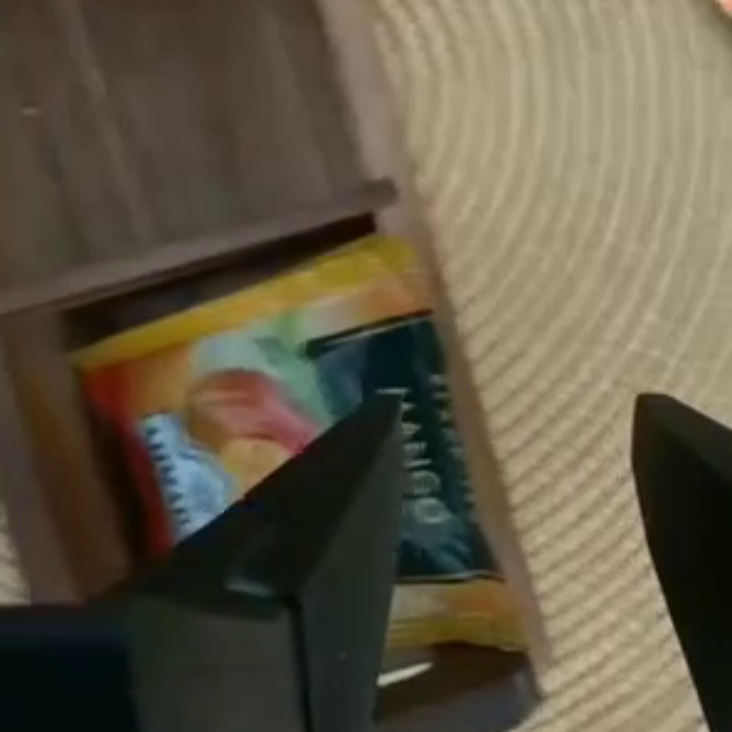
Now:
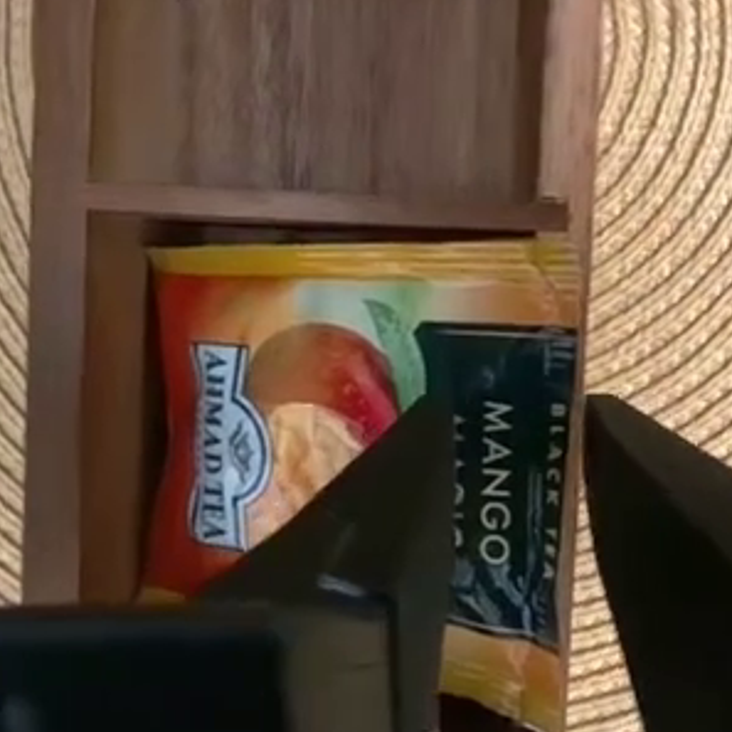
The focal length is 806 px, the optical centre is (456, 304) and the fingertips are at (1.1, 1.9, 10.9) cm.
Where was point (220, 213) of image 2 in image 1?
[110, 280]
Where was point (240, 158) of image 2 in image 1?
[122, 237]
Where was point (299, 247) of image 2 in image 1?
[190, 311]
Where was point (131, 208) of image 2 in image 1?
[34, 301]
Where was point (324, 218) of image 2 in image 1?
[201, 255]
